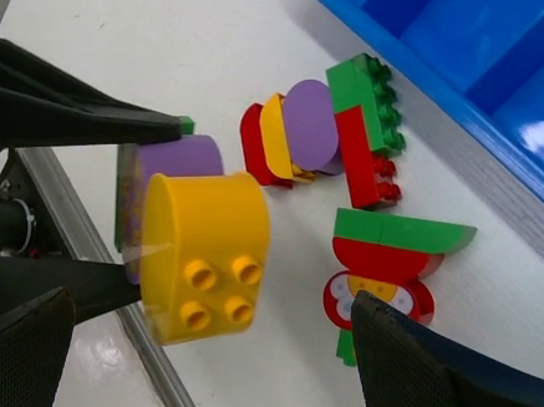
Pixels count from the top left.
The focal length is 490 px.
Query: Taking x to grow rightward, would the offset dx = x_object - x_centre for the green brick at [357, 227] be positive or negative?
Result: positive
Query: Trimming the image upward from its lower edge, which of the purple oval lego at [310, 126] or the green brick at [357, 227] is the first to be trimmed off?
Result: the green brick
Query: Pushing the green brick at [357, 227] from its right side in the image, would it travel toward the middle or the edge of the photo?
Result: the middle
